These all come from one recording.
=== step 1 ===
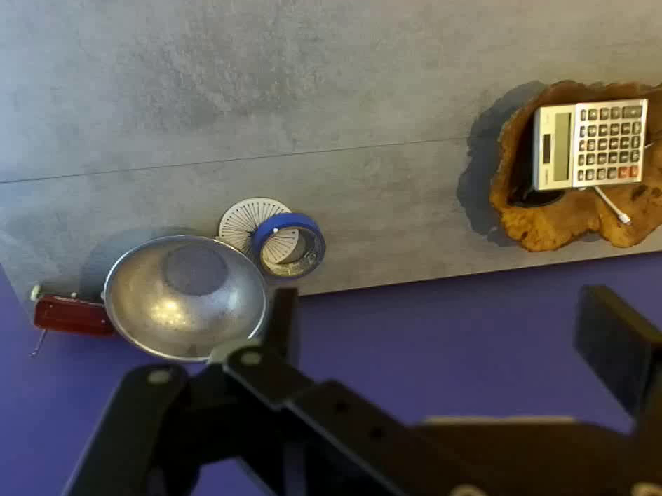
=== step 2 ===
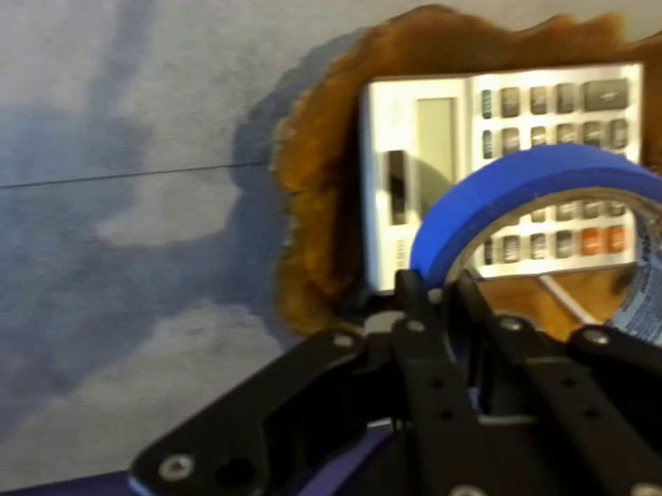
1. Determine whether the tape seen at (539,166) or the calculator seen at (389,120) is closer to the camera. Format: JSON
{"value": "tape"}
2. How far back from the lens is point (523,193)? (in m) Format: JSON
{"value_m": 0.145}
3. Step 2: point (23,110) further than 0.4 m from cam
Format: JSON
{"value": false}
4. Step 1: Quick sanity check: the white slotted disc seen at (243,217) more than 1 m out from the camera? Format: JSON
{"value": false}
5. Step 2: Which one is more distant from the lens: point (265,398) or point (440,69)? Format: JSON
{"value": "point (440,69)"}
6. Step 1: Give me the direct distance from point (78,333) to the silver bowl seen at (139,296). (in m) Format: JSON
{"value_m": 0.093}
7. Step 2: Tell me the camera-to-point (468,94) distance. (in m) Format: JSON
{"value_m": 0.243}
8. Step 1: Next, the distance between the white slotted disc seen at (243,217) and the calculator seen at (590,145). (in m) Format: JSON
{"value_m": 0.442}
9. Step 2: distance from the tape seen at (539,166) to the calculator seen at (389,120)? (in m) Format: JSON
{"value_m": 0.099}
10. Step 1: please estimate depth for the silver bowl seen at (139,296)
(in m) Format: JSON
{"value_m": 0.671}
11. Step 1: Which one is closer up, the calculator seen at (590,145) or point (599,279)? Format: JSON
{"value": "calculator seen at (590,145)"}
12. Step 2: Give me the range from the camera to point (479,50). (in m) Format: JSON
{"value_m": 0.236}
